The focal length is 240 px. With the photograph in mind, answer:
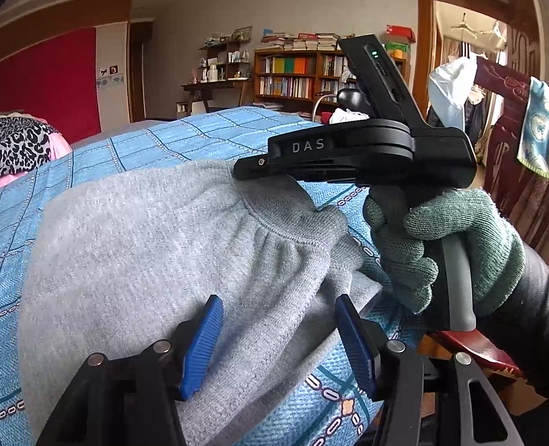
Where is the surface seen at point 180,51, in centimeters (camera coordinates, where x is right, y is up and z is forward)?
(-163.6, 302.6, 318.9)

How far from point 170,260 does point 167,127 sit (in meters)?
0.72

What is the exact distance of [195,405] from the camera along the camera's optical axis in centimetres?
7.1

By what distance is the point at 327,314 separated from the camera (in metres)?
0.14

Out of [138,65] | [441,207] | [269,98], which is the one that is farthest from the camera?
[138,65]

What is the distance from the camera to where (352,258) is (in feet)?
0.55

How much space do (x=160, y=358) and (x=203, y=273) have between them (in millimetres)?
75

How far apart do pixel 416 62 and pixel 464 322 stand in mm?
2298

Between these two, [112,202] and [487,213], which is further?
[112,202]

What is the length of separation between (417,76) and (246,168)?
2.23 meters

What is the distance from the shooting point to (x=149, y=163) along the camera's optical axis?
45.8 cm

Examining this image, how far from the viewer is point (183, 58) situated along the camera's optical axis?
3.21 meters

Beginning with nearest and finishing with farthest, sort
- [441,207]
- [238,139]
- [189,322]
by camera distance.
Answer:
[189,322]
[441,207]
[238,139]

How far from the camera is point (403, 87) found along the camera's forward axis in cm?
11.1

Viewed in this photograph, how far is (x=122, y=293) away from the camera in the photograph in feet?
0.35

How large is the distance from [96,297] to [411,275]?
18.5 cm

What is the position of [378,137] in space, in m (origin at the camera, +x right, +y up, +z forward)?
(0.047, 0.040, 0.098)

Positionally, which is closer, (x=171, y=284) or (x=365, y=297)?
(x=171, y=284)

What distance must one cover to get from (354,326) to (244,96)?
2.91 meters

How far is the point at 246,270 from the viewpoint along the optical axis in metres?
0.14

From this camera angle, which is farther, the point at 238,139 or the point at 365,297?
the point at 238,139

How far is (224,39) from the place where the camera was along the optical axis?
2.53 m

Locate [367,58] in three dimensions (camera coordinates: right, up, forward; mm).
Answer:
(58, 106, 119)
